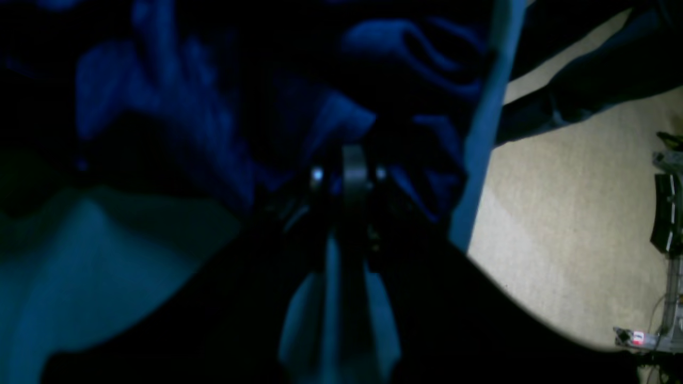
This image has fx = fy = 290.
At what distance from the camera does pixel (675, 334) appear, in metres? Close to 1.083 m.
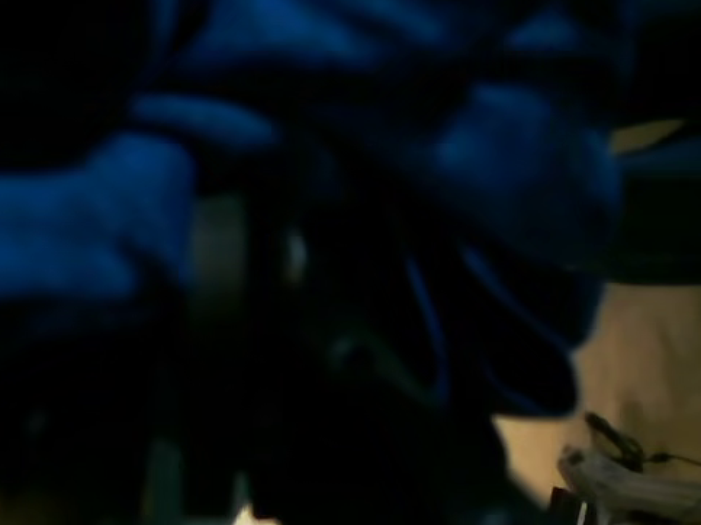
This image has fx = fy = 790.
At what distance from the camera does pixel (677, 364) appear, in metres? Close to 2.303 m.
